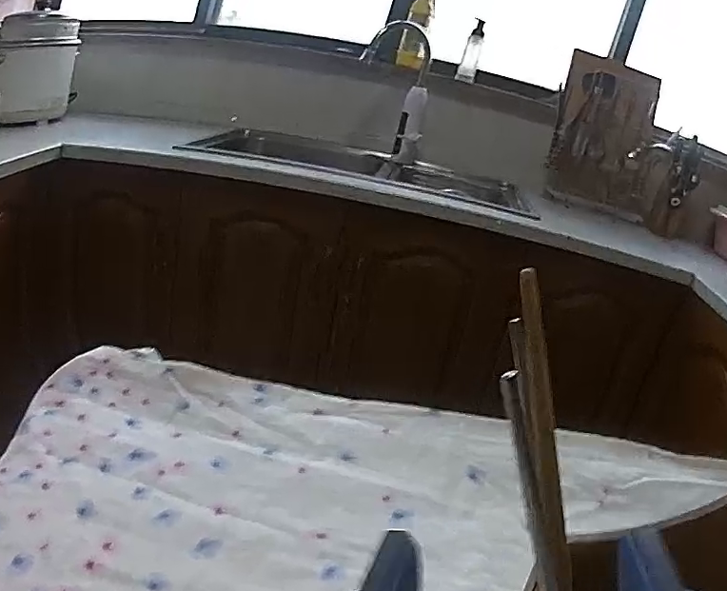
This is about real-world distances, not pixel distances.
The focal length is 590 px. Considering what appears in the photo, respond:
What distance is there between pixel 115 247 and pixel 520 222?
32.61 inches

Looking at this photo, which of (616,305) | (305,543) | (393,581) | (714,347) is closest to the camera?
(393,581)

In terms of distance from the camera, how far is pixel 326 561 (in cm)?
28.0

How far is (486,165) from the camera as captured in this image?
5.218 ft

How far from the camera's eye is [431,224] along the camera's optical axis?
1097 millimetres

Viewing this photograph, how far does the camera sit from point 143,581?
0.248 meters

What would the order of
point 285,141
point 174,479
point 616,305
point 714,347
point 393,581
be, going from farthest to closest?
point 285,141
point 616,305
point 714,347
point 174,479
point 393,581

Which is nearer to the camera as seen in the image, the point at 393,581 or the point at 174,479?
the point at 393,581

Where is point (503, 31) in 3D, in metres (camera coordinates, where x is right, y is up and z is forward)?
(0.373, 0.815, 1.628)

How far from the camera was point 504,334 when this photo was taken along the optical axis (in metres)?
1.147

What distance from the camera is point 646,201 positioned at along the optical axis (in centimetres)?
139.8

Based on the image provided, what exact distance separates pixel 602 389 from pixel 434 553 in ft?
3.254

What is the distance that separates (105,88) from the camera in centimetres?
167.7

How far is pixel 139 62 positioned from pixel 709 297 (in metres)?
1.708

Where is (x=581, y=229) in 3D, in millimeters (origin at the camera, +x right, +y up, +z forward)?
(453, 148, 1177)

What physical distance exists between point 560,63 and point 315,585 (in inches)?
68.07

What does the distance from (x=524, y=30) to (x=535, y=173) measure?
475mm

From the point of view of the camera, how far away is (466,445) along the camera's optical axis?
38.4 centimetres

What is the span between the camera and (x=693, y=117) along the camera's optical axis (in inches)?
63.61

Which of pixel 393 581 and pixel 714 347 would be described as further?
pixel 714 347

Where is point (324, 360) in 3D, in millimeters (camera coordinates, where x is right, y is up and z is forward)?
(-80, -129, 1196)

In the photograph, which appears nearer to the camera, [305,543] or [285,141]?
[305,543]

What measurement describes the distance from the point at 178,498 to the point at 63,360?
43.75 inches
